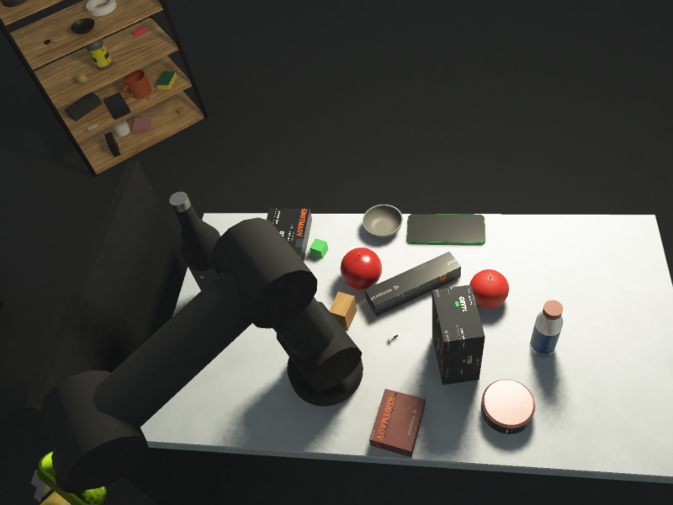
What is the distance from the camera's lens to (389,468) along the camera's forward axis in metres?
1.751

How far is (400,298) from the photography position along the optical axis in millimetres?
1173

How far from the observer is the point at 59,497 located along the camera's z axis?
91.8cm

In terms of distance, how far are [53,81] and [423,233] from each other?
73.18 inches

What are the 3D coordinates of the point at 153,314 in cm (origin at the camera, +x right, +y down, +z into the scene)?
(-40.5, 13.7, 138.0)

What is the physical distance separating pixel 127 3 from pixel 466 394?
2.057 m

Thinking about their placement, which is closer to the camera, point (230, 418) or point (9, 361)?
point (230, 418)

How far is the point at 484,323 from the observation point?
114.6 cm

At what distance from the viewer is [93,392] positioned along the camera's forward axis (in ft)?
2.601

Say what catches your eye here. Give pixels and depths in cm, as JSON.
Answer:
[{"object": "bottle", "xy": [547, 329], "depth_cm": 101.8}, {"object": "box", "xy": [413, 283], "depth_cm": 117.5}, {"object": "phone", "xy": [446, 229], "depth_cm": 127.7}]

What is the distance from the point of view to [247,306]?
2.551 feet

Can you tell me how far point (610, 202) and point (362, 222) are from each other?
50.44 inches

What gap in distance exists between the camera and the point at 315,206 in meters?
2.372

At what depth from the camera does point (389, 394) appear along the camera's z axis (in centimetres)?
105.7

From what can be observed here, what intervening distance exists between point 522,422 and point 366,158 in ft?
5.385

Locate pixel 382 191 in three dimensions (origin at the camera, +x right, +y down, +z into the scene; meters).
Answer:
(0.175, -0.233, 2.376)

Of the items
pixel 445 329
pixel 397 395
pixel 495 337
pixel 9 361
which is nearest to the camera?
pixel 445 329

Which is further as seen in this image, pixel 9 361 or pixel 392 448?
pixel 9 361
